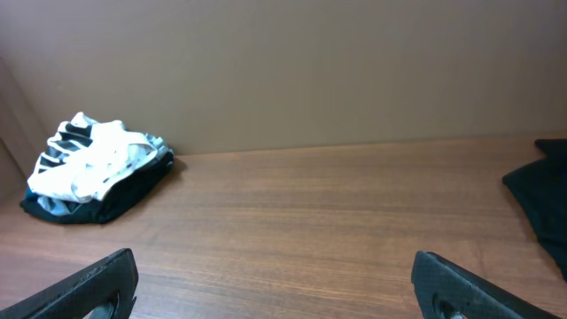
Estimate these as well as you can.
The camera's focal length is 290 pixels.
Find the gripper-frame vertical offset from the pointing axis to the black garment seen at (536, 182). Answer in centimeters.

Down 11.5 centimeters

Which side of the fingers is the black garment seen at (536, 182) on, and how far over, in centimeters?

Right 33.8 centimeters

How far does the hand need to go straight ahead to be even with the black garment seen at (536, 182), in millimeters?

About 261 millimeters

